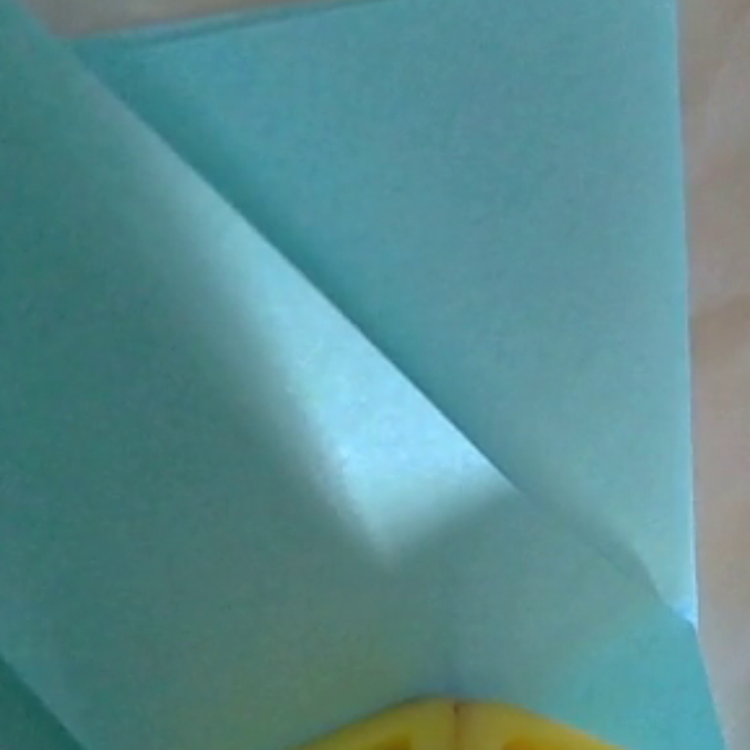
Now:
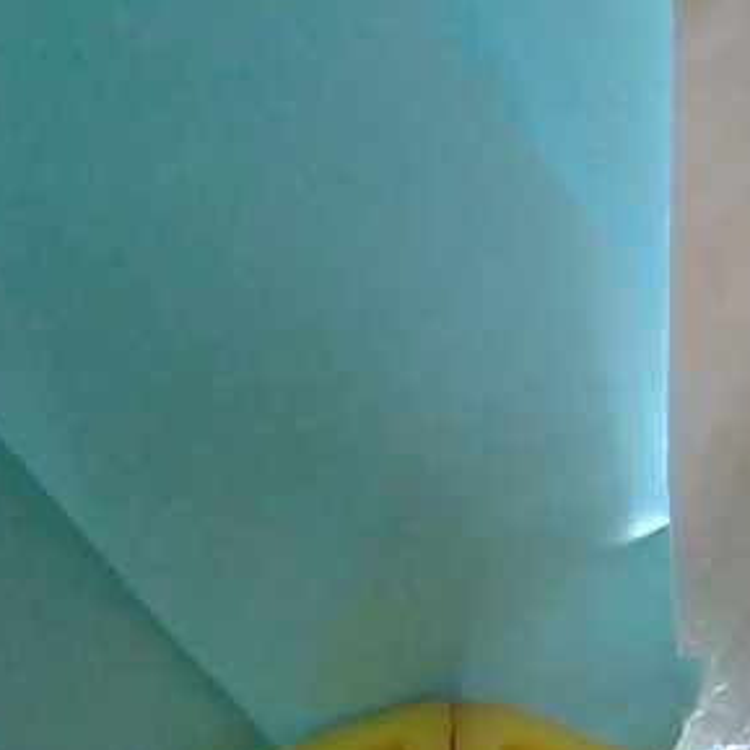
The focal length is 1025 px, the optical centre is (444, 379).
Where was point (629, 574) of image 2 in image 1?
out of view
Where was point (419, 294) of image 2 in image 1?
[505, 620]
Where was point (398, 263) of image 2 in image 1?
[488, 599]
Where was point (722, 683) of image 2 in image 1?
out of view
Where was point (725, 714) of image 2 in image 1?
out of view
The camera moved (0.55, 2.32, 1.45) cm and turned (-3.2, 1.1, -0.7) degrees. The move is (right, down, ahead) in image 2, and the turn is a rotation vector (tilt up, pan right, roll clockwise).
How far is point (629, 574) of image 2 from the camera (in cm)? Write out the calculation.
Match in image 1: out of view, so can't triangulate
Depth by eye ≈ 10.9 cm
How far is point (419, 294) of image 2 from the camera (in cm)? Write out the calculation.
Match in image 1: (505, 620)
Lens distortion: small
Without the rotation = (505, 620) rotated by (3.2, -1.1, 0.7) degrees = (482, 561)
Shift in y = 561 - 294 = 267 px
Pixels from centre = 561 - 379 = 182 px
Depth = (focal length × move down - pixels from centre × move ahead) / shift = (1025 × 2.32 - 182 × 1.45) / 267 = (2378 - 263.9) / 267 = 2114.1 / 267 = 7.9 cm
